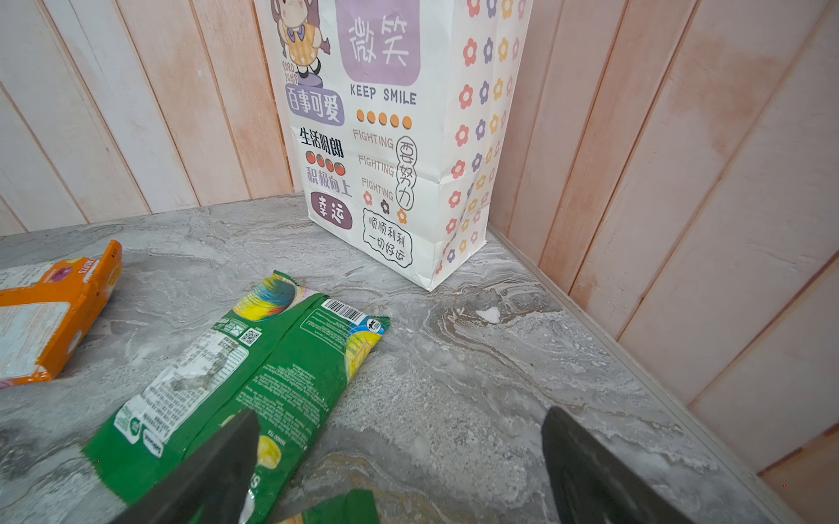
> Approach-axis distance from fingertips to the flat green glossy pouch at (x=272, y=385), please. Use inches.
3.0 in
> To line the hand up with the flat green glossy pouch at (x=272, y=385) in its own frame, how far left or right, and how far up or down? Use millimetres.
87 mm to the left / 69 mm down
